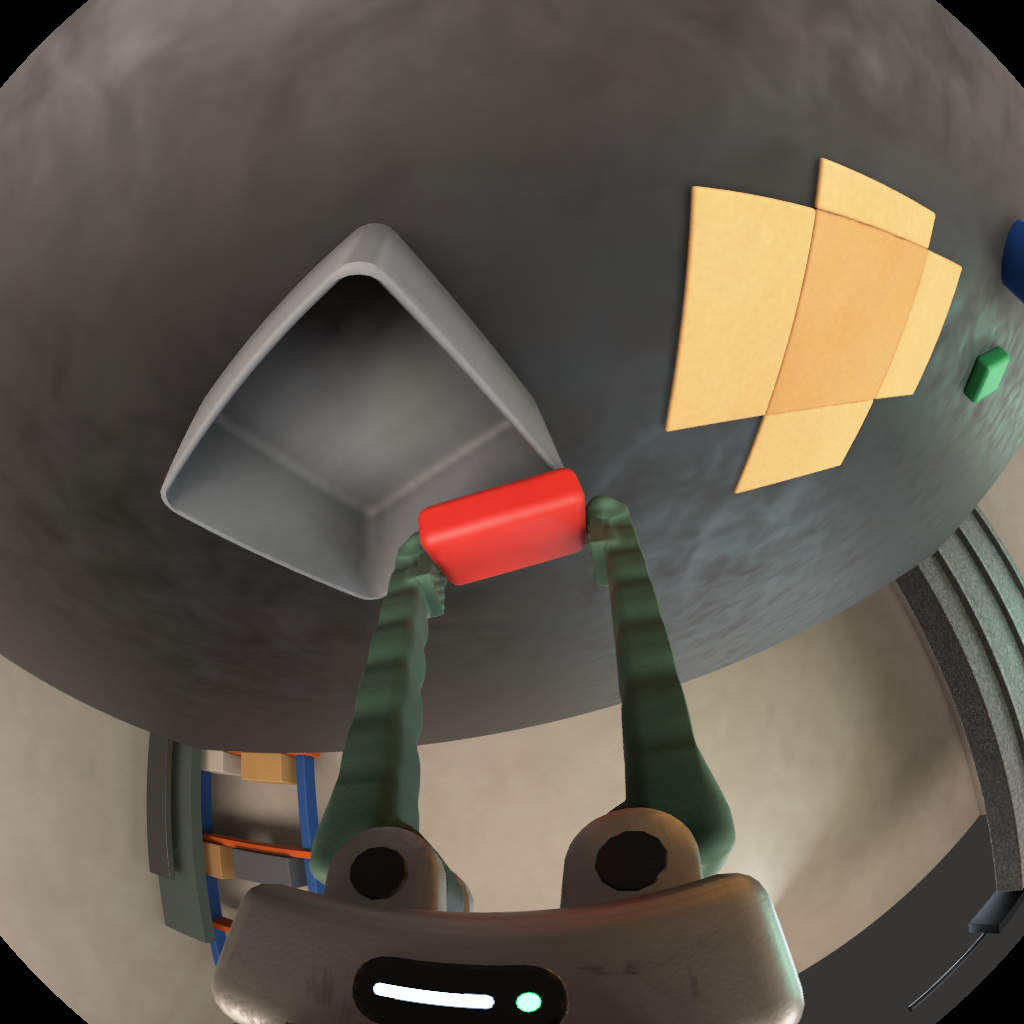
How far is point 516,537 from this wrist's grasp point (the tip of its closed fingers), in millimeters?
32

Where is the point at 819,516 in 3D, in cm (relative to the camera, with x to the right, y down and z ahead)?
(35.5, 0.5, 36.8)

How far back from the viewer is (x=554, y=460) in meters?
0.146

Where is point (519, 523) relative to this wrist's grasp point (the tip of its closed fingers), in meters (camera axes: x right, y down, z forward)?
(0.002, -0.009, -0.038)

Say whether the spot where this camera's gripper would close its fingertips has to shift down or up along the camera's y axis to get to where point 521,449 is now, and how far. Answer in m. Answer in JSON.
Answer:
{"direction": "up", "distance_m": 0.042}

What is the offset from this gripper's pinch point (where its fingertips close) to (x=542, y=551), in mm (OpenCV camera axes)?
(11, 2, -19)

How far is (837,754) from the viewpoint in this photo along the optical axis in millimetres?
1803

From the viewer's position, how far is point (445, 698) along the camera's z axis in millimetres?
558

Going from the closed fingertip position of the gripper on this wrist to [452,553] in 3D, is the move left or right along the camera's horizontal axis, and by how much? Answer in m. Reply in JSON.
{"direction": "left", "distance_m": 0.022}

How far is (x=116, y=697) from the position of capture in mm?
456

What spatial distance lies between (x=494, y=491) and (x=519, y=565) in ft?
0.117

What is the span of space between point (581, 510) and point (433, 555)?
0.179 ft

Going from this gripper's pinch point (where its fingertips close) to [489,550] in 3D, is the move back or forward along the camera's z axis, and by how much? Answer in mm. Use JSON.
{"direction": "back", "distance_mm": 28}

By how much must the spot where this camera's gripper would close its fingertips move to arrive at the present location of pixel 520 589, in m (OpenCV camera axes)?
(0.006, 0.053, 0.162)

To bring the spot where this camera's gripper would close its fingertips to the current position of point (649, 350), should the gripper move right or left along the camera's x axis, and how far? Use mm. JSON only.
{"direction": "right", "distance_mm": 68}

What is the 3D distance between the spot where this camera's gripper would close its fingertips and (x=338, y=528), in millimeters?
95

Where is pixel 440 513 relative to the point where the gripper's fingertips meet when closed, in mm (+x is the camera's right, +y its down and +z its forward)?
(-26, -12, -35)

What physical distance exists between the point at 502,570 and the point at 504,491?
0.121ft

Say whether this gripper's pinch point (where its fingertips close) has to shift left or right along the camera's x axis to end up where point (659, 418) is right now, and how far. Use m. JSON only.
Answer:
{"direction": "right", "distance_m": 0.085}

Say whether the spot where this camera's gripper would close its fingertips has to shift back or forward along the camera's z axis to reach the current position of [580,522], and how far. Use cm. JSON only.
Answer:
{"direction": "back", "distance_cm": 2.9}
